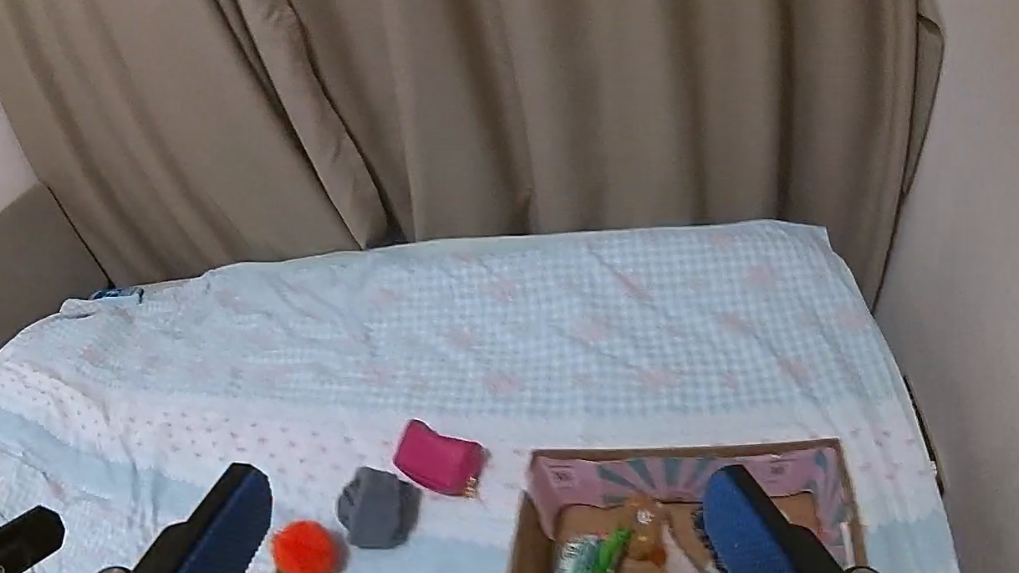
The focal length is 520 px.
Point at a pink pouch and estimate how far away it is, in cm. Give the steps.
Position in the image: (442, 463)
Edges: (399, 445), (477, 476)
Apparent size = √((477 - 399)² + (476 - 445)²) = 84 px
Physical size ≈ 9.2 cm
Distance from the camera = focal length · physical size / apparent size = 520 · 9.2 / 84 = 57.0 cm
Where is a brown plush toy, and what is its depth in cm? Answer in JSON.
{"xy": [647, 516], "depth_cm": 42.5}
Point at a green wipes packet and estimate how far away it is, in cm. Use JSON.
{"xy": [587, 561], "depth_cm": 40.5}
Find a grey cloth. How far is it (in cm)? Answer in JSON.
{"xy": [378, 504], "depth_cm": 49.2}
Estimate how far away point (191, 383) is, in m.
0.777
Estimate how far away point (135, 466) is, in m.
0.647
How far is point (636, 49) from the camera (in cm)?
68.9
